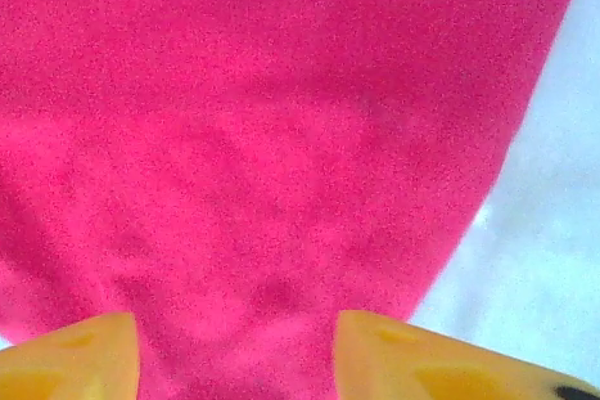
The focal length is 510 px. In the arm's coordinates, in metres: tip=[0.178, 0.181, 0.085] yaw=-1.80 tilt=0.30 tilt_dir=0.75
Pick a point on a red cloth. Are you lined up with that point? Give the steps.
Red cloth: at (208, 81)
Where the gripper would land: (292, 190)
Gap right in the picture ≈ -0.027 m
Gap up in the picture ≈ 0.035 m
Picture right, in the arm's axes = (cos(yaw), sin(yaw)) = (cos(-1.80), sin(-1.80)) = (-0.227, -0.974)
Picture up, in the arm's axes = (-sin(yaw), cos(yaw)) = (0.974, -0.227)
Move = gap right × picture right + gap up × picture up = -0.027 × (-0.227, -0.974) + 0.035 × (0.974, -0.227) = (0.040, 0.018) m
New position = tip + move = (0.178, 0.181) + (0.040, 0.018) = (0.218, 0.199) m
Distance to move = √(0.040² + 0.018²) = 0.044 m
Lined up (within 0.02 m)? 0.044 ≥ 0.02, so no
